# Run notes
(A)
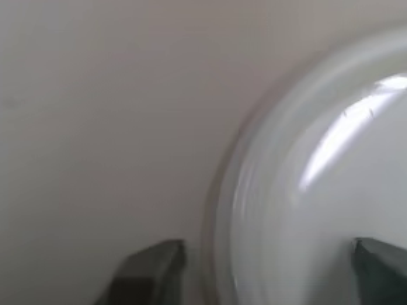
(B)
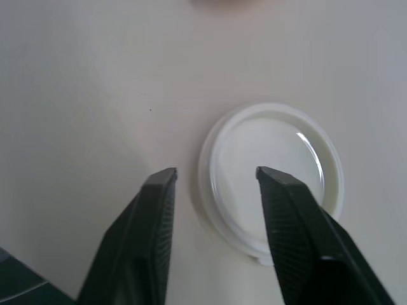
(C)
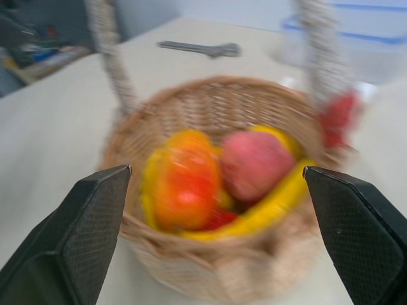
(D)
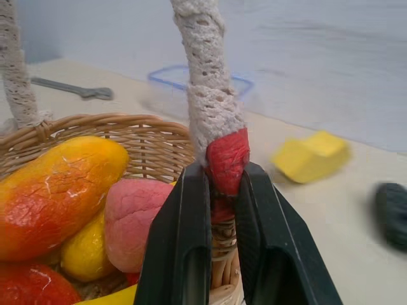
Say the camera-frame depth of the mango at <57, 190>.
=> 164 millimetres
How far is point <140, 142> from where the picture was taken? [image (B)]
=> 137 millimetres
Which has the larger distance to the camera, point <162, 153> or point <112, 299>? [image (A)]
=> point <162, 153>
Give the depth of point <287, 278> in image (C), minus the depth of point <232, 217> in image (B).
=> 37 millimetres
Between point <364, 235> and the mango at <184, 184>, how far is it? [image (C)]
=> 129 millimetres
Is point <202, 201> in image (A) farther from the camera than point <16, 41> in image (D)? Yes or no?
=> no
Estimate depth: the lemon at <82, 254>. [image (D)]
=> 171 millimetres
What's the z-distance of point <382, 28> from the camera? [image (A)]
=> 118 millimetres
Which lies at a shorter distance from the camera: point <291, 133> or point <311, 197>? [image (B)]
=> point <311, 197>
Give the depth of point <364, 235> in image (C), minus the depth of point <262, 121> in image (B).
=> -85 millimetres
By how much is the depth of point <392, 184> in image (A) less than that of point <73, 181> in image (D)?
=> 64 millimetres
